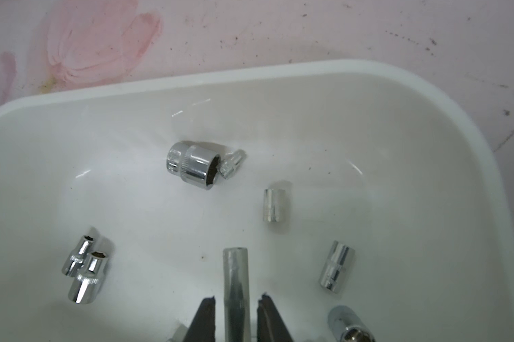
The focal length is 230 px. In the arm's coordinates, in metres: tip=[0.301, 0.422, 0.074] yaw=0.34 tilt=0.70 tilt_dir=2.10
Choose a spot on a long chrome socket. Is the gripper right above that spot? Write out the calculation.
Long chrome socket: pixel (235, 272)
Where the gripper would land: (234, 309)
Gap right in the picture ≈ 0.003 m
Gap up in the picture ≈ 0.016 m
Picture right, in the arm's axes = (cos(yaw), sin(yaw)) = (cos(0.34), sin(0.34)) = (0.943, 0.333)
Picture up, in the arm's axes = (-sin(yaw), cos(yaw)) = (-0.333, 0.943)
Move = gap right × picture right + gap up × picture up = 0.003 × (0.943, 0.333) + 0.016 × (-0.333, 0.943) = (-0.002, 0.016) m
Target = tip + move = (0.301, 0.422) + (-0.002, 0.016) = (0.299, 0.438) m
Distance to move = √((-0.002)² + 0.016²) = 0.016 m
Lined up (within 0.02 m)? 0.016 < 0.02, so yes
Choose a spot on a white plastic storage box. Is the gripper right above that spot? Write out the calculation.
White plastic storage box: pixel (228, 73)
Where the gripper would land: (234, 309)
Gap right in the picture ≈ 0.000 m
Gap up in the picture ≈ 0.092 m
Picture right, in the arm's axes = (cos(yaw), sin(yaw)) = (cos(0.34), sin(0.34)) = (0.943, 0.333)
Picture up, in the arm's axes = (-sin(yaw), cos(yaw)) = (-0.333, 0.943)
Move = gap right × picture right + gap up × picture up = 0.000 × (0.943, 0.333) + 0.092 × (-0.333, 0.943) = (-0.031, 0.087) m
Target = tip + move = (0.301, 0.422) + (-0.031, 0.087) = (0.270, 0.509) m
Distance to move = √((-0.031)² + 0.087²) = 0.092 m
Lined up (within 0.02 m)? 0.092 ≥ 0.02, so no
